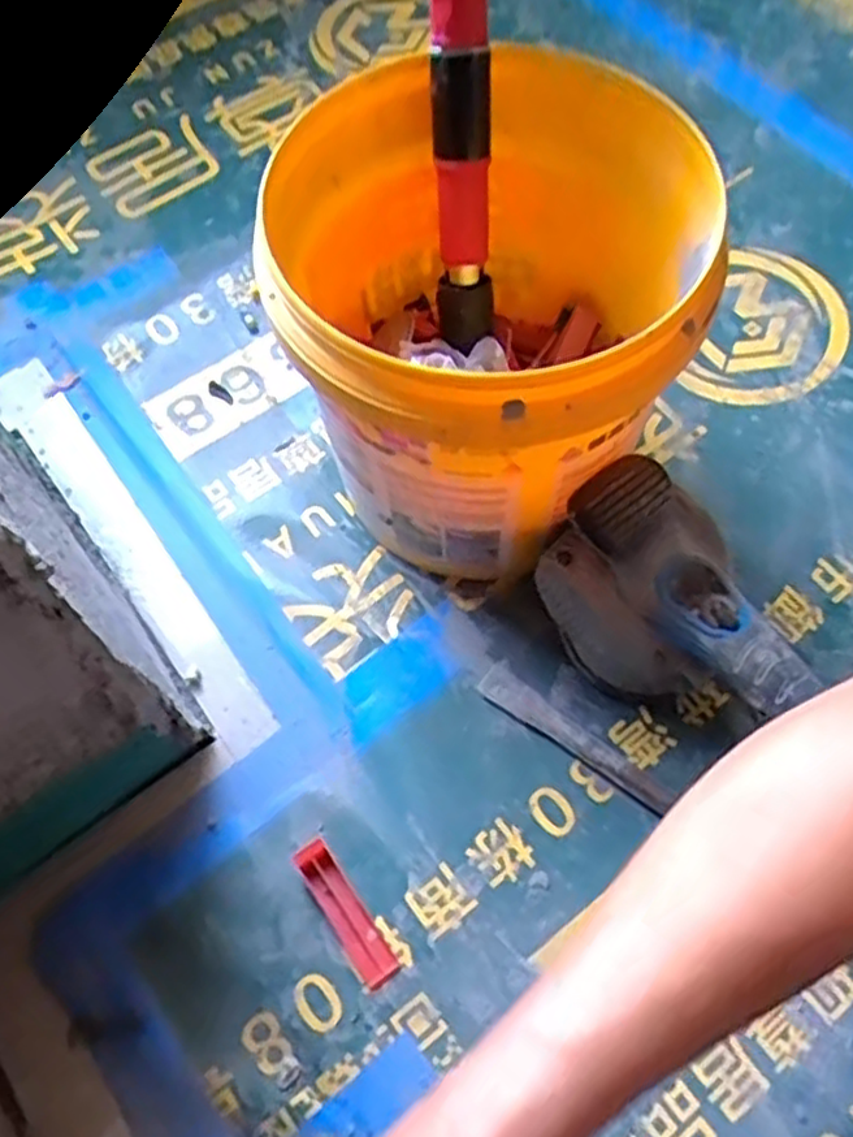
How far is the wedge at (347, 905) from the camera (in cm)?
51.5
